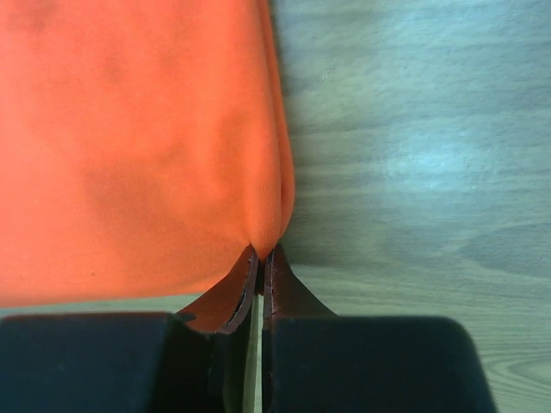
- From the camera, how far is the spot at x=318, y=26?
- Depth: 4.3 inches.
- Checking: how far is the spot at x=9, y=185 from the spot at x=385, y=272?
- Close to 6.6 inches.
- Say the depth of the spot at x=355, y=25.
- 4.2 inches.
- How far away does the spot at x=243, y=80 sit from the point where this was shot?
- Its depth is about 4.5 inches.
